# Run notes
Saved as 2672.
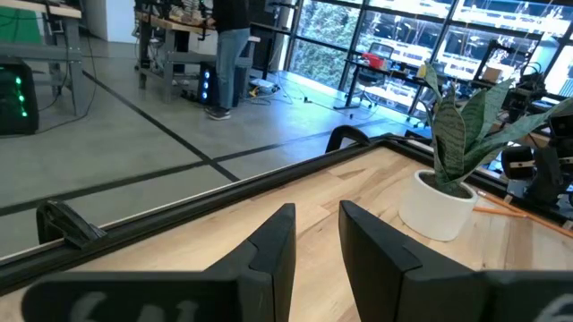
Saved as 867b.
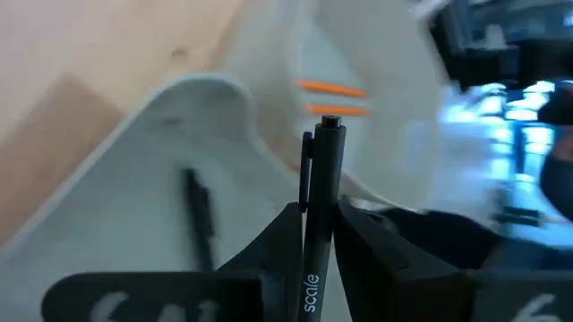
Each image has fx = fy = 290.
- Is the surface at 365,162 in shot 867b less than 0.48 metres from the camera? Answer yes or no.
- Yes.
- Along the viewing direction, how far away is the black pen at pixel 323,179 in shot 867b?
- 0.10 metres.
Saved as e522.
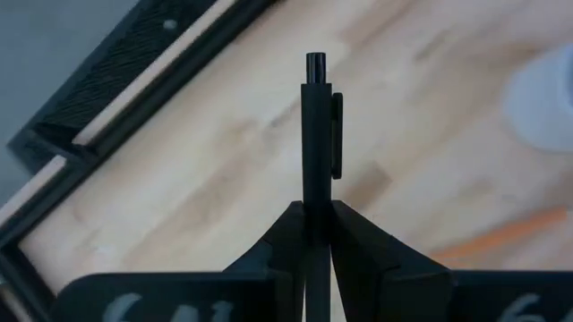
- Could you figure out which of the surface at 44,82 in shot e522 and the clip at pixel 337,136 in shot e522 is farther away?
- The surface at 44,82 in shot e522.
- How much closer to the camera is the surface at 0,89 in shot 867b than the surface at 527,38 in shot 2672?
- 3.37 metres.
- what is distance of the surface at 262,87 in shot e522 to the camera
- 0.31 metres.
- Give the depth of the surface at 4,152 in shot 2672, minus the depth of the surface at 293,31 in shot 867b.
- 1.75 metres.
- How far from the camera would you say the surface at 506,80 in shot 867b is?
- 0.54 metres.
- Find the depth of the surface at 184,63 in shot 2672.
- 3.35 metres.
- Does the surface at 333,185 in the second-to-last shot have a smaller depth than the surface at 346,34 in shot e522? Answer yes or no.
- Yes.
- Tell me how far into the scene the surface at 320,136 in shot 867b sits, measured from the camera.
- 0.09 metres.
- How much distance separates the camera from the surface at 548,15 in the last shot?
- 0.27 metres.
